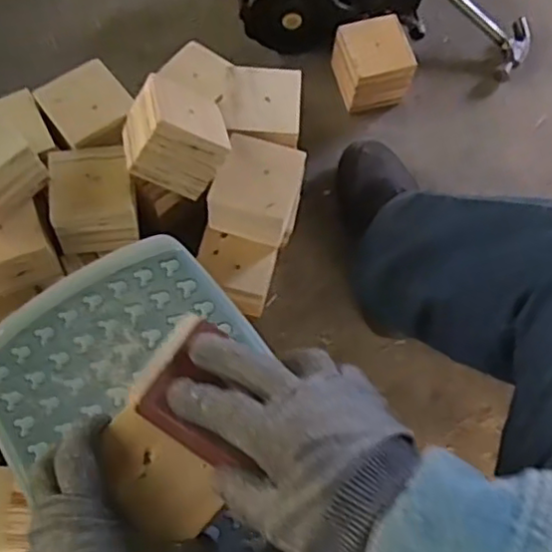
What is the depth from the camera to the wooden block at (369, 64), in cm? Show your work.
Edge pixels: (364, 19), (385, 107)
Physical size parallel to the image plane ≈ 13.0 cm
Size in pixels = √((385 − 364)² + (107 − 19)²) = 90 px
Focal length ≈ 650 px
Distance from the camera = focal length × physical size / size in pixels = 650 × 13.0 / 90 = 93.9 cm
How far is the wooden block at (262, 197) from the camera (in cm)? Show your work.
Edge pixels: (269, 142), (243, 238)
Physical size parallel to the image plane ≈ 12.2 cm
Size in pixels = √((269 − 243)² + (238 − 142)²) = 99 px
Distance from the camera = focal length × physical size / size in pixels = 650 × 12.2 / 99 = 80.1 cm
